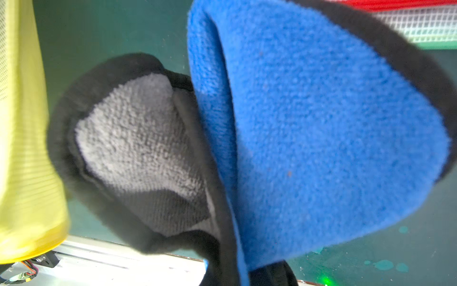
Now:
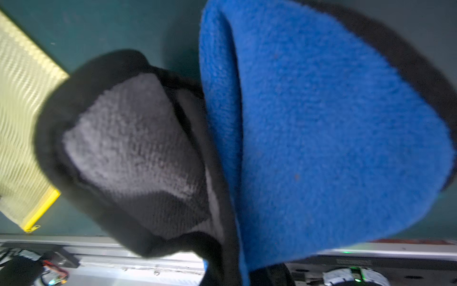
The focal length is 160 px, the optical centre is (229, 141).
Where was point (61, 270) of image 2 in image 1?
[32, 267]
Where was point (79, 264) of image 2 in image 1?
[57, 264]
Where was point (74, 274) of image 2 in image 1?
[42, 273]
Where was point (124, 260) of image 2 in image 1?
[115, 269]
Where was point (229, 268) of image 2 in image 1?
on the gripper
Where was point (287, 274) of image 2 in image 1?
on the gripper
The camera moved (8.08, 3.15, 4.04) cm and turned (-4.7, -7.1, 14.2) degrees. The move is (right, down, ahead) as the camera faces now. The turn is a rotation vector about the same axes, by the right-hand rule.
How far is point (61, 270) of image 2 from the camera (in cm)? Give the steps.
In image 1: (32, 267)
Lens distortion: small, but non-square pixels can throw off triangulation
Depth by eye ~ 36.9 cm
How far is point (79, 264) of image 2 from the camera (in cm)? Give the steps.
In image 1: (57, 264)
Lens distortion: small, but non-square pixels can throw off triangulation
Depth by eye ~ 35.9 cm
